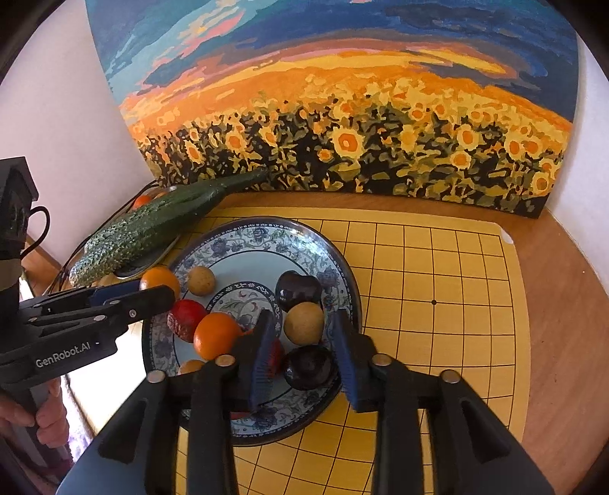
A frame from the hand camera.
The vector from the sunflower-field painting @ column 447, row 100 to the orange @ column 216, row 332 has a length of 22.9 centimeters.
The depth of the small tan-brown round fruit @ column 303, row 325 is 12.2 centimeters.
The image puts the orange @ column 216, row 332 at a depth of 13.1 centimeters.
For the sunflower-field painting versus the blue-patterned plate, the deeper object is the blue-patterned plate.
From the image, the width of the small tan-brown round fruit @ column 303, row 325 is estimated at 2.2 centimeters.
